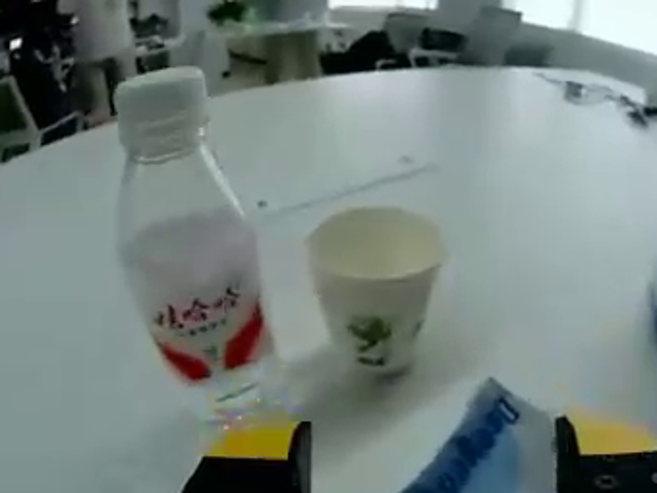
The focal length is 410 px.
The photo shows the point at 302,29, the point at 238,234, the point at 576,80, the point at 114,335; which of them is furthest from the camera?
the point at 302,29

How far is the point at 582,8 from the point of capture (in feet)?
6.086

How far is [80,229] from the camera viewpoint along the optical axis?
0.405 m

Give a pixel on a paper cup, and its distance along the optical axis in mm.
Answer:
(377,285), 185 mm

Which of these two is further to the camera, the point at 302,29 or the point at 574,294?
the point at 302,29

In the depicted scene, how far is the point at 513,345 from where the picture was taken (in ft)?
0.800

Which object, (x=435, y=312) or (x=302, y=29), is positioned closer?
(x=435, y=312)

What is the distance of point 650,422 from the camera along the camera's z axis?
0.569ft

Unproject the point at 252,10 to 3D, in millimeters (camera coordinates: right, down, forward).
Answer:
(-784, -2065, 3203)

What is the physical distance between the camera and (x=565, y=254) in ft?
1.066

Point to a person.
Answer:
[101, 4]

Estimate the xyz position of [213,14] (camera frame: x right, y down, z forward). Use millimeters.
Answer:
(-1130, -2019, 3155)

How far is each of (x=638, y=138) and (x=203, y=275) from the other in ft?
2.861

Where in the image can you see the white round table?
[536, 149]

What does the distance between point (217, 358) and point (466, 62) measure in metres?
2.348

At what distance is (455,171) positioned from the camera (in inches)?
18.86

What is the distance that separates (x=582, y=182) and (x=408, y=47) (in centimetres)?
252.3

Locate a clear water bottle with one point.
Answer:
(188,256)

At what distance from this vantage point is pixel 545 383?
214mm

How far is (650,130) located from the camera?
0.715 meters

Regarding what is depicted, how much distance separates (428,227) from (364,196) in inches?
8.34
